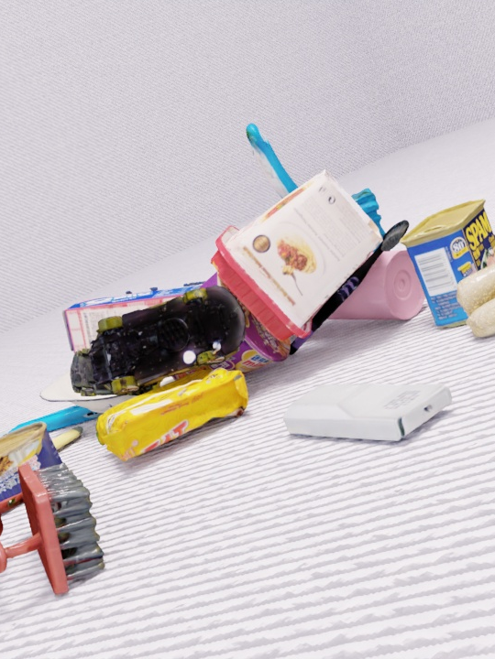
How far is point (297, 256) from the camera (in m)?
0.69
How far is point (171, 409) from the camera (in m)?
0.70
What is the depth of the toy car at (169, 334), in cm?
75.2
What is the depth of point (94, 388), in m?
0.80
